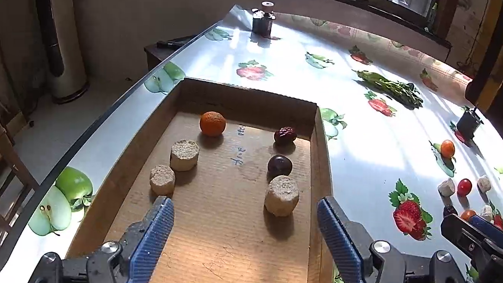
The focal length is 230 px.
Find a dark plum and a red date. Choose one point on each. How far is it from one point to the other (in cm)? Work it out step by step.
Dark plum: pixel (280, 165), depth ≈ 24.7 cm
Red date: pixel (284, 135), depth ≈ 28.7 cm
Gap across the image ≈ 3.5 cm
Depth gap = 28.7 - 24.7 = 4.0 cm
Distance = √(gap across the image² + depth gap²) = √(3.5² + 4.0²) = 5.3 cm
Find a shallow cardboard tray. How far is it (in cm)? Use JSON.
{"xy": [232, 280], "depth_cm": 17.0}
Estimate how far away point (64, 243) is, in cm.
15.8
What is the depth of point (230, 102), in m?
0.329
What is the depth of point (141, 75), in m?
1.613
